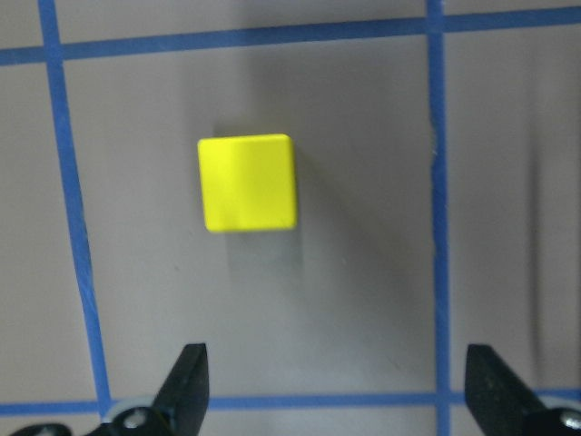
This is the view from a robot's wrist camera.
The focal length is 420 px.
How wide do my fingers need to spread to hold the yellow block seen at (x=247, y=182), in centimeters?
About 5.1 centimeters.
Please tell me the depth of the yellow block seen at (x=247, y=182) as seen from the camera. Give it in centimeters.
About 22.5 centimeters.
